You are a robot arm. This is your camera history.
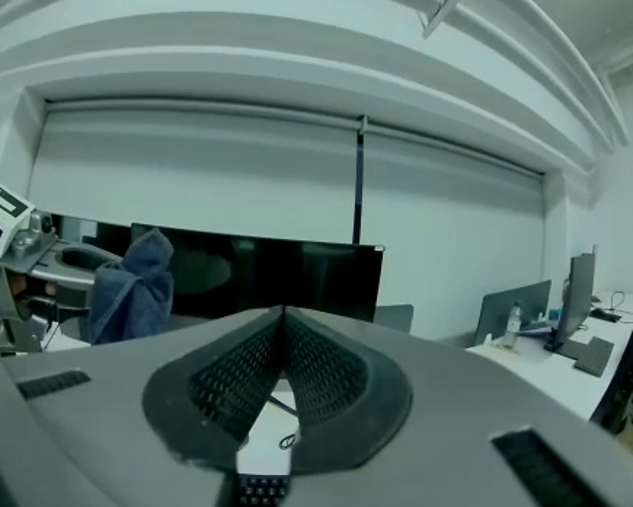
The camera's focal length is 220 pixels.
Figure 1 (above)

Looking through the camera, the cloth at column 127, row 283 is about 16.4 centimeters away.
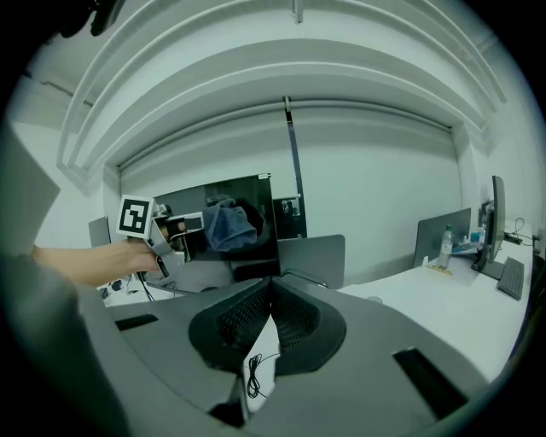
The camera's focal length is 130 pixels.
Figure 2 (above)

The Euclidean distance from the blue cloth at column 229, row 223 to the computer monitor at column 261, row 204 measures 11.0 centimeters.
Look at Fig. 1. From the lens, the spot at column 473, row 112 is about 89.1 centimeters away.
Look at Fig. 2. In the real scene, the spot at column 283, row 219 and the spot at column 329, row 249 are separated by 35.3 centimeters, point to point.
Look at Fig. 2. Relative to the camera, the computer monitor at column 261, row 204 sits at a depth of 31.6 centimeters.
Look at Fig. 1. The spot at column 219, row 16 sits 46.8 centimeters from the camera.
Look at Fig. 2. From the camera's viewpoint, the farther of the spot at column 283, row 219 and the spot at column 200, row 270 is the spot at column 283, row 219.
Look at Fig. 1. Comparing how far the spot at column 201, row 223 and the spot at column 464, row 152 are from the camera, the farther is the spot at column 464, row 152.
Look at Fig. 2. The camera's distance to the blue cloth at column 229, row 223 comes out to 23.0 centimeters.
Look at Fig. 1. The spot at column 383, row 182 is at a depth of 102.5 centimeters.
